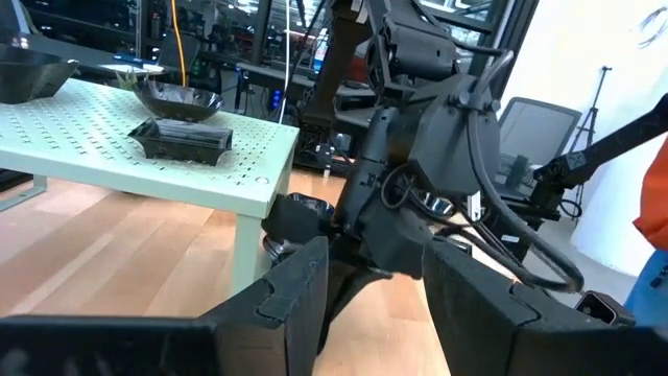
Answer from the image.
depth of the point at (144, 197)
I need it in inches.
18.5 in, roughly.
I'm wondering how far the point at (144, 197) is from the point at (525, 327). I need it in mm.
Straight line: 513 mm.
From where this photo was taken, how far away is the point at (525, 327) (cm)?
Approximately 5.5 cm.
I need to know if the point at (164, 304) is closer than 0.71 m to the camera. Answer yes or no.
yes
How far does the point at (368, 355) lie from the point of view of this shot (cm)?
Its depth is about 29.8 cm.
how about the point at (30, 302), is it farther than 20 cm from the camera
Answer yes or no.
yes
